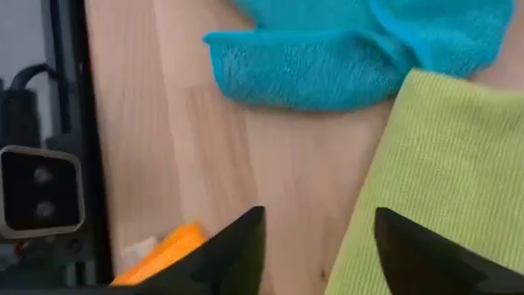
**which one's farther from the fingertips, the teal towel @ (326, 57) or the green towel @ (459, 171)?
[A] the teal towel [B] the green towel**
[A] the teal towel

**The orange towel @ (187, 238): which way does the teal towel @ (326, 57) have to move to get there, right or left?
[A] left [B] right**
[A] left

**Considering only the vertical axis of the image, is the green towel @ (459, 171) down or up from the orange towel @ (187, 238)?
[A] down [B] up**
[B] up

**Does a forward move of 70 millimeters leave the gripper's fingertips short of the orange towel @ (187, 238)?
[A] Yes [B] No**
[B] No

